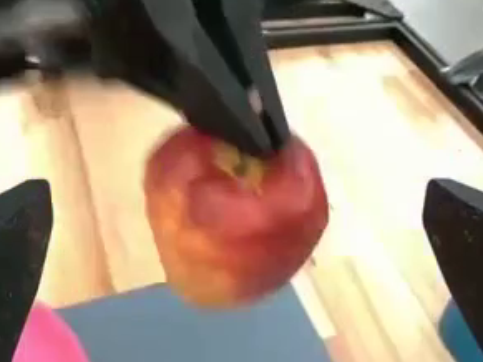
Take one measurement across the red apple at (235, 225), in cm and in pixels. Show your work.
True size ≈ 5.2 cm
Endpoints: (235, 148), (235, 303)
Size in the image = 303 − 148 = 155 px
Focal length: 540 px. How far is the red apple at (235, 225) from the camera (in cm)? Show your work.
Depth = focal length × true size / size in the image = 540 × 5.2 / 155 = 18.1 cm
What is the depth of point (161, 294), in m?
0.352
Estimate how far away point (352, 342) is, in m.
0.348
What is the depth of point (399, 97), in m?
0.555
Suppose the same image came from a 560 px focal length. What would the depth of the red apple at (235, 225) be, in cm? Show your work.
Depth = focal length × true size / size in the image = 560 × 5.2 / 155 = 18.8 cm
